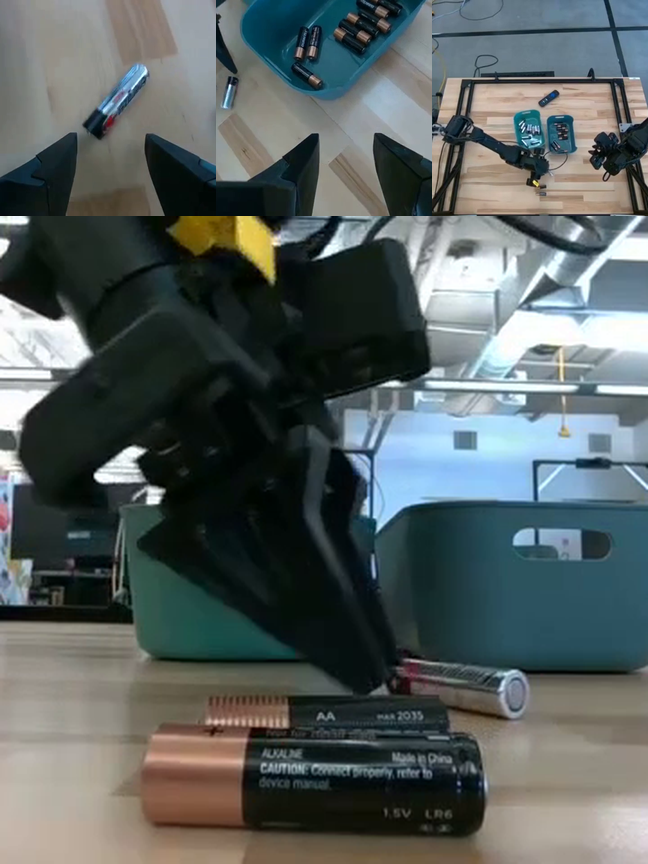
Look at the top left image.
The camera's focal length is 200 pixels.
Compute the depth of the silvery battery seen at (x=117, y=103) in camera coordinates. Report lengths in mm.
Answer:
That's 114 millimeters.
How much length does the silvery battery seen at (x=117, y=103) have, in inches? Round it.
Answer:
I'd guess 2 inches.
